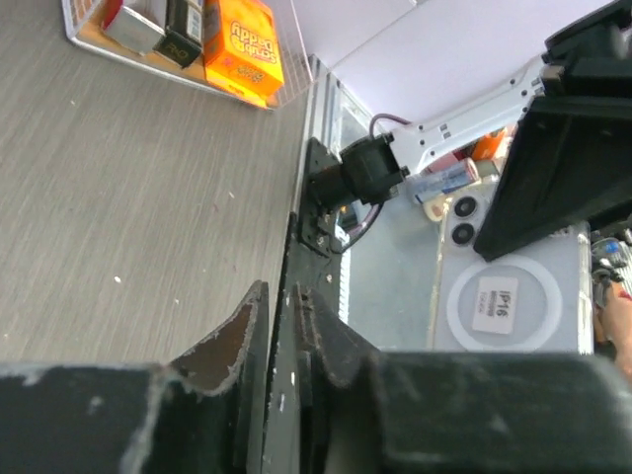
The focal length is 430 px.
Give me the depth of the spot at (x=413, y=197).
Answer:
around 36.9 in
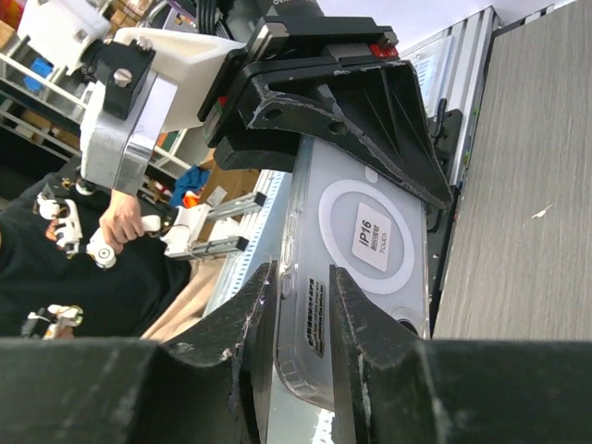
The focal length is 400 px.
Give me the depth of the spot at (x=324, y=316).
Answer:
around 6.2 in
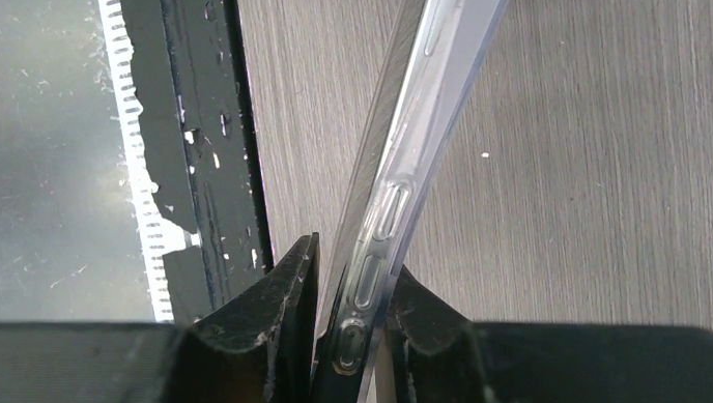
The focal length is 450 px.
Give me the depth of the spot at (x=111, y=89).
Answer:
around 16.5 in
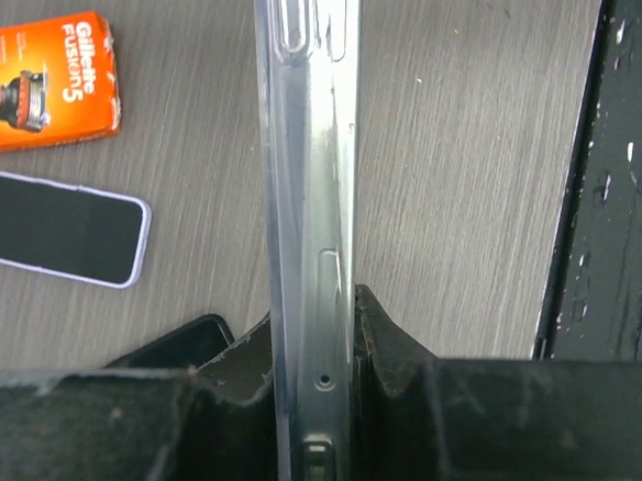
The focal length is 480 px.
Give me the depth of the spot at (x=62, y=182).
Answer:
around 16.0 in
